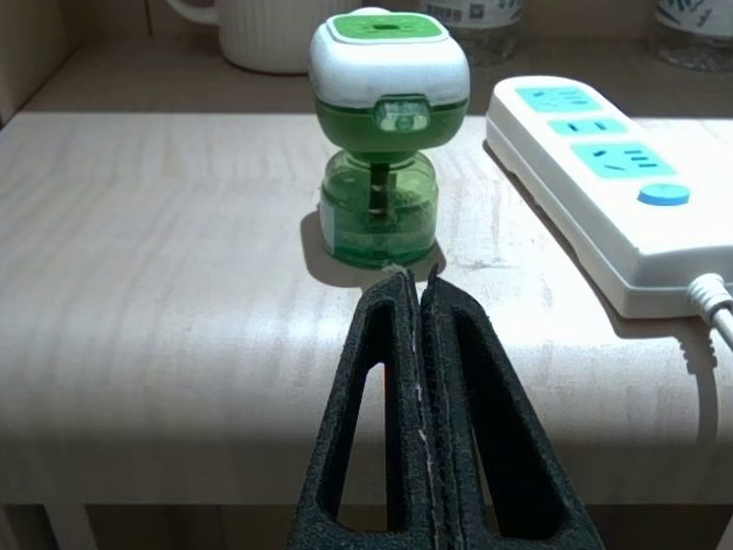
(1) What distance is the power strip at (621,186) from the camera at?
Solution: It's roughly 28.7 centimetres from the lens.
(2) How far from the camera would you say the spot at pixel (615,254) is?
Solution: I'd say 26.8 centimetres.
(3) what's the real distance the side table at (68,281) to the power strip at (621,186)
Solution: Close to 20.6 centimetres.
(4) Quick sanity check: the side table at (68,281) more than 10 centimetres out from the camera?
Solution: yes
(5) please estimate depth for the spot at pixel (253,31)
Solution: Roughly 46.7 centimetres from the viewpoint.
(6) What's the depth of the spot at pixel (89,145) in this frame?
Solution: 37.8 centimetres, roughly.
(7) From the camera, how far is the spot at pixel (545,220)?
Solution: Close to 32.5 centimetres.
(8) How far away does the spot at pixel (269,362) sit from the point where this was shot?
Solution: That's 25.4 centimetres.
